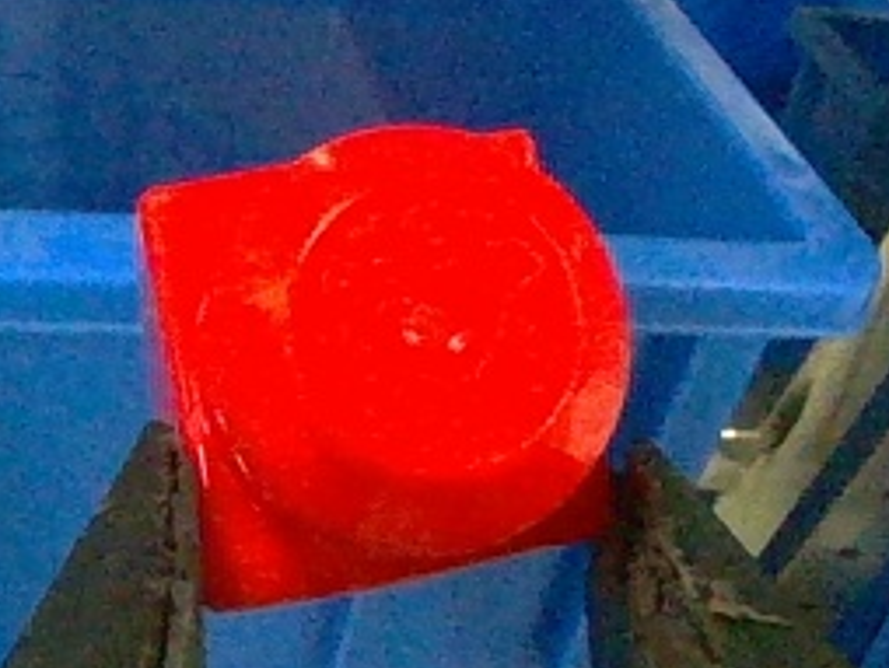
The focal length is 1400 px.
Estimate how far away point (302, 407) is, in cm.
8.6
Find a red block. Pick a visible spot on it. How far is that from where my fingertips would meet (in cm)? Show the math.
Where the fingertips would meet: pixel (391, 470), depth ≈ 10.1 cm
Red block: pixel (383, 358), depth ≈ 8.8 cm
Forward = object depth − fingertip depth = 8.8 − 10.1 = -1.3 cm
Right of the fingertips ≈ -0.2 cm
Down from the fingertips ≈ -1.0 cm
Straight-line distance = √(forward² + right² + down²) = √((-1.3)² + (-0.2)² + (-1.0)²) = 1.7 cm
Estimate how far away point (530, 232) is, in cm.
9.3
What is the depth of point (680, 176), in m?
0.39
